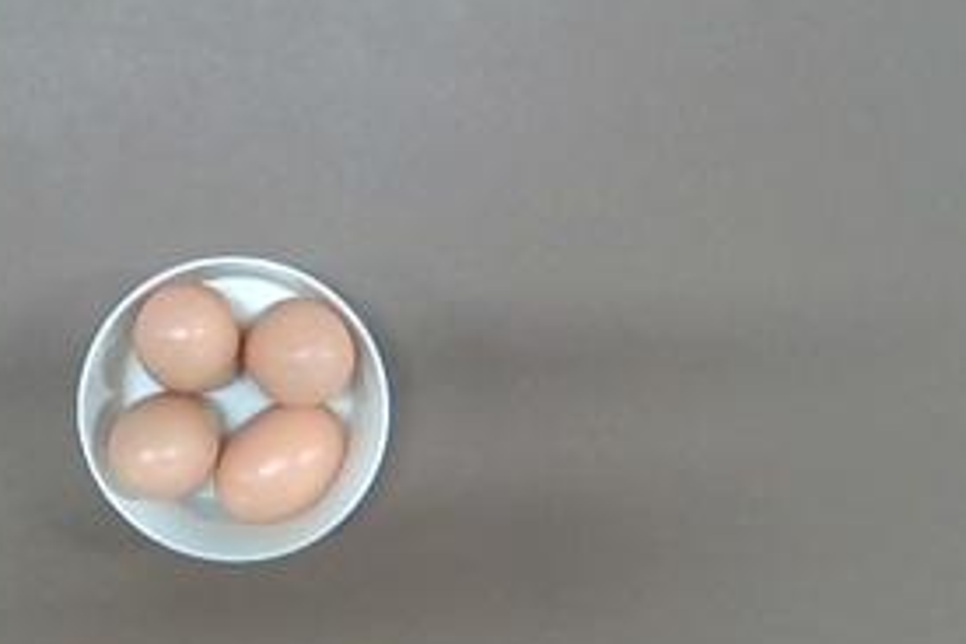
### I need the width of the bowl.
roughly 12.1 cm

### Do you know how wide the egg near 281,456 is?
roughly 4.7 cm

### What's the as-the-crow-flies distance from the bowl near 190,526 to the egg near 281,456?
roughly 4.7 cm

